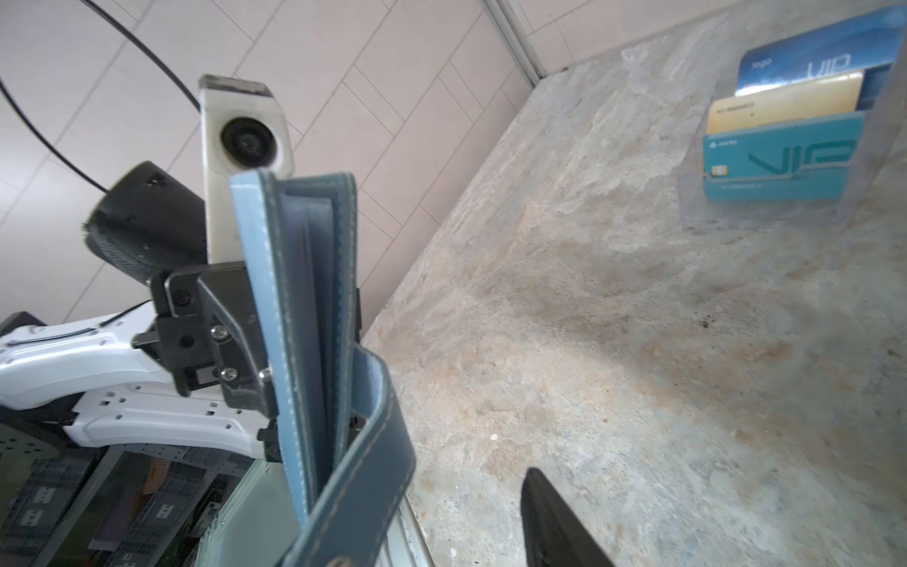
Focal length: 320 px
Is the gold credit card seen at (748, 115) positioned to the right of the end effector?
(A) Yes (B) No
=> A
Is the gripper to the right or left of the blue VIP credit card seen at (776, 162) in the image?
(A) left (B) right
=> A
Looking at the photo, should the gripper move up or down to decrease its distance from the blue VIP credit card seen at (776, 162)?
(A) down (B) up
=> B
